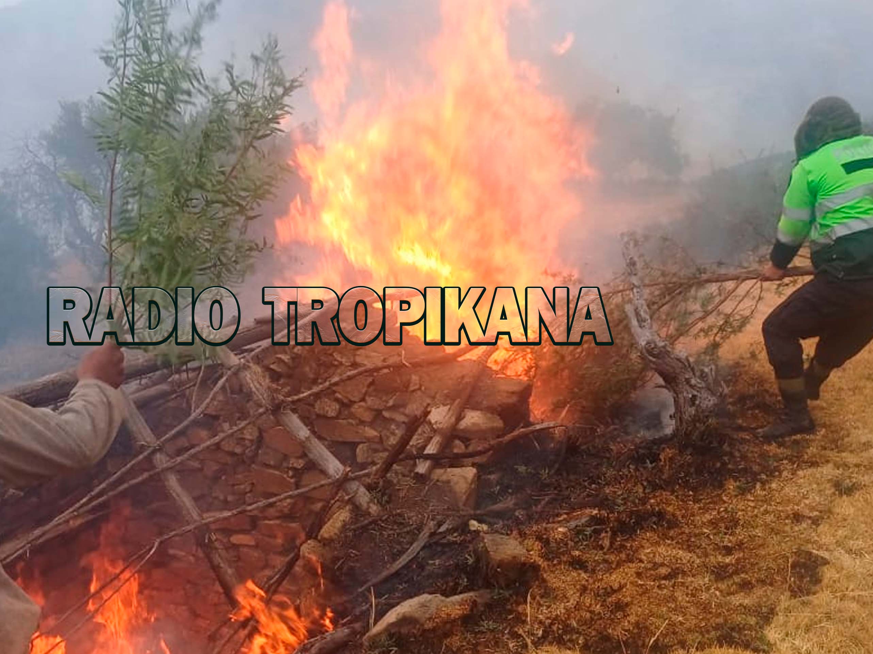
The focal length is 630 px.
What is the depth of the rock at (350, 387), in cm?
623.8
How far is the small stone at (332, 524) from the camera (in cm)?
460.2
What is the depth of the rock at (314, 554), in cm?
432.4
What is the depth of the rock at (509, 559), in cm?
346.1
